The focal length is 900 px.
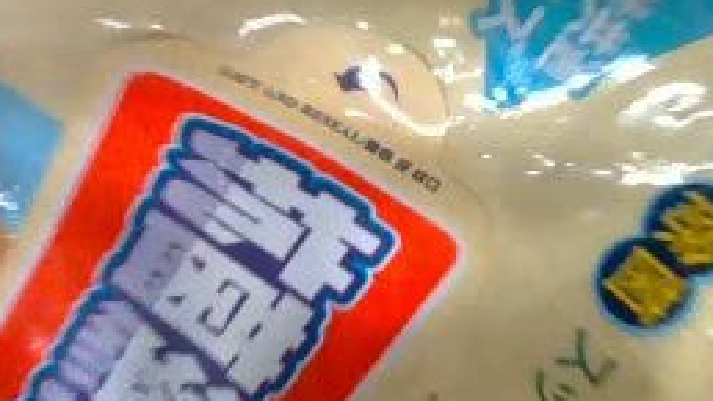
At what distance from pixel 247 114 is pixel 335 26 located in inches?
0.58

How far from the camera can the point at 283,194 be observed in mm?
105

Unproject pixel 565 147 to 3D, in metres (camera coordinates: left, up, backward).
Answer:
(-0.023, 0.006, -0.095)

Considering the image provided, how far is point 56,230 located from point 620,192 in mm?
67

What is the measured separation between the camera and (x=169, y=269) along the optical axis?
11.4cm

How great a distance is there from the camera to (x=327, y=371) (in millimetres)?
112

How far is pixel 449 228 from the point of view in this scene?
10.2 centimetres

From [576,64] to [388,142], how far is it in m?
0.022

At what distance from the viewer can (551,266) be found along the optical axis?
101 mm

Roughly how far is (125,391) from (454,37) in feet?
0.209

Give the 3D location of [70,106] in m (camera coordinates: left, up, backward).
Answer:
(0.031, 0.010, -0.106)

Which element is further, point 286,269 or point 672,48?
point 286,269

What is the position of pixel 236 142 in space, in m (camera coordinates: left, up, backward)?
(0.013, 0.006, -0.104)

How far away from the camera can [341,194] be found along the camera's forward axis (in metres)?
0.104

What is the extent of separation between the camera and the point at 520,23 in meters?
0.090

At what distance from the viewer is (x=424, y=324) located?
0.107 m

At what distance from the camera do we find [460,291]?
0.343 ft

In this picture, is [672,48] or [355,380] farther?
[355,380]

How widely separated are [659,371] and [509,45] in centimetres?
4.4

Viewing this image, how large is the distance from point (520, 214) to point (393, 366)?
25 millimetres
